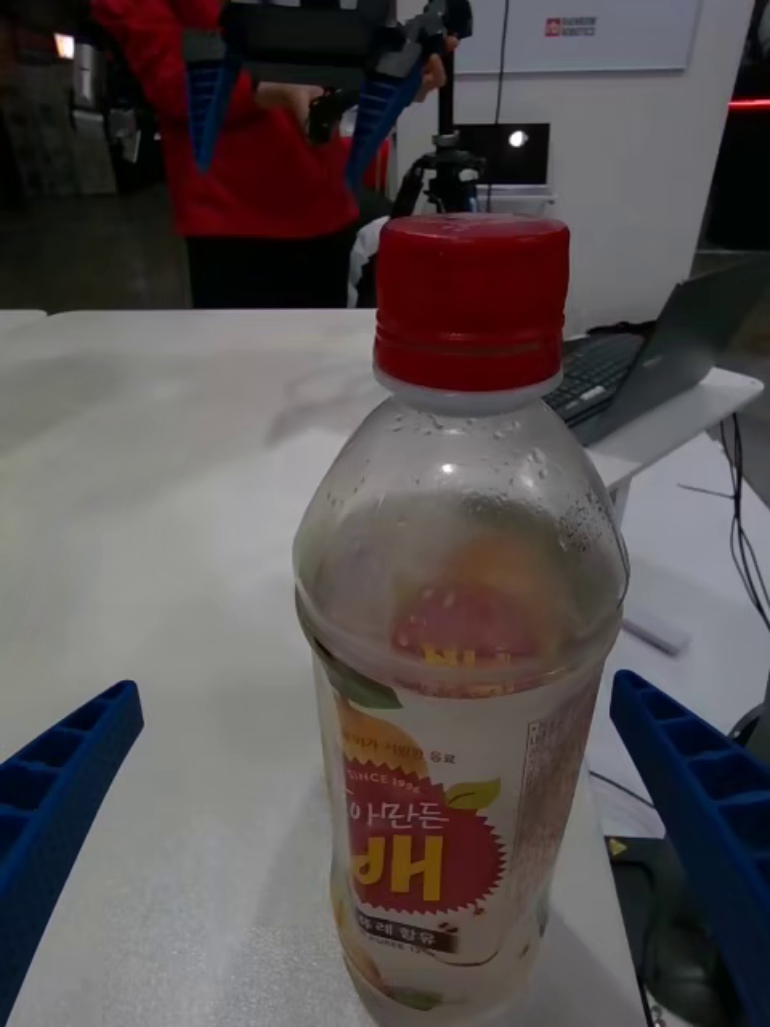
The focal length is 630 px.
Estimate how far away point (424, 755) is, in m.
0.121
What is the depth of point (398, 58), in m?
0.428
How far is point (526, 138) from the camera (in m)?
2.269
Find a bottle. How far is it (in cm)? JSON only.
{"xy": [461, 594], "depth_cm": 10.3}
